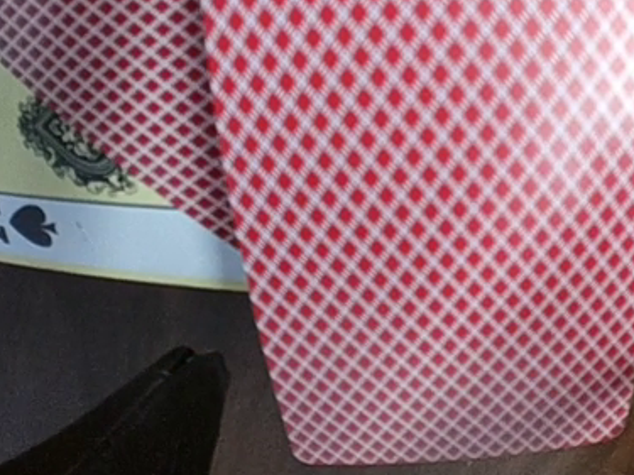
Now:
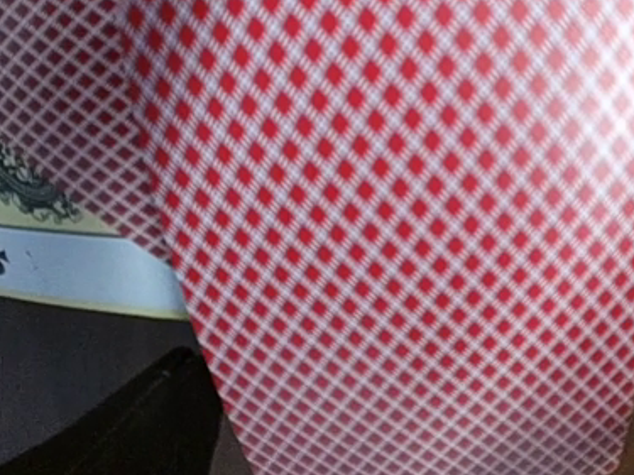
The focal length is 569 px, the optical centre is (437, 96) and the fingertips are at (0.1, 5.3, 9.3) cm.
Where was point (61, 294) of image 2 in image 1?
[108, 266]
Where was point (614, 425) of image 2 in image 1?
[609, 398]
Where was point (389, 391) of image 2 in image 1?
[410, 360]
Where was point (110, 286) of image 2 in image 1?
[158, 257]
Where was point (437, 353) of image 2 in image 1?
[454, 324]
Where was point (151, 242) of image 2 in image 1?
[202, 213]
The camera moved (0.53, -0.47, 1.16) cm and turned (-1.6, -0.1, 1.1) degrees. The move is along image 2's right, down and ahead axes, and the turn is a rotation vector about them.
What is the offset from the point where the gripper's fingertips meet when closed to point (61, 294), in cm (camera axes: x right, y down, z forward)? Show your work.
Same point in image 1: (108, 266)
Lens distortion: too large to triangulate
Estimated depth ≈ 8.3 cm
Right of the camera ≈ -6.8 cm
Down from the camera ≈ 3.6 cm
From the fingertips = (right, down, depth) - fingertips = (-6.8, 3.6, 8.3) - (0.1, 5.3, 9.3) = (-6.9, -1.7, -1.0) cm
Between the fingers? no
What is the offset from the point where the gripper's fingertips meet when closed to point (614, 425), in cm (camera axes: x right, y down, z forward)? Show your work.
Same point in image 1: (609, 398)
Lens distortion: too large to triangulate
Estimated depth ≈ 7.9 cm
Right of the camera ≈ 2.9 cm
Down from the camera ≈ 5.4 cm
From the fingertips = (right, down, depth) - fingertips = (2.9, 5.4, 7.9) - (0.1, 5.3, 9.3) = (2.8, 0.1, -1.4) cm
Between the fingers? maybe
